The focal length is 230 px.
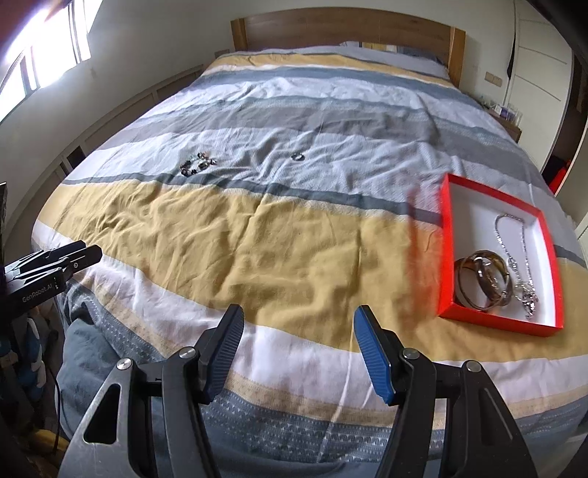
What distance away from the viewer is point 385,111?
478 millimetres

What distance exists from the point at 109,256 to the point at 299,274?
0.298 metres

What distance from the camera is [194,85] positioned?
3.269ft

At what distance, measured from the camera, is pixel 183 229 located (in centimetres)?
27.9

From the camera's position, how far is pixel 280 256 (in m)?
0.255

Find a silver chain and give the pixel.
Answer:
(515, 257)

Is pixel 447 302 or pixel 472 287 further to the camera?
pixel 472 287

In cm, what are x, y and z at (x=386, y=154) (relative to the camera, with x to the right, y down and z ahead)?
(15.1, -16.7, 34.9)

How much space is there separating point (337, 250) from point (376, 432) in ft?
0.642

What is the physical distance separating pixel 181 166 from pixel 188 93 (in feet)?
2.965

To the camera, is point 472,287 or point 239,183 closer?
point 472,287

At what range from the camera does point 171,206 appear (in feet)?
1.027

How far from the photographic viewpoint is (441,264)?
23.2 cm

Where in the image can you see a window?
(44, 48)

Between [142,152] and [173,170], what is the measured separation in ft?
0.724

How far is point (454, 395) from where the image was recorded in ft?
0.177

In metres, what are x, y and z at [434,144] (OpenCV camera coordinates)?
(0.275, -0.215, 0.364)

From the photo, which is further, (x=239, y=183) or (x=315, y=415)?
(x=239, y=183)

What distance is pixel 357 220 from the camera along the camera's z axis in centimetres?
27.4
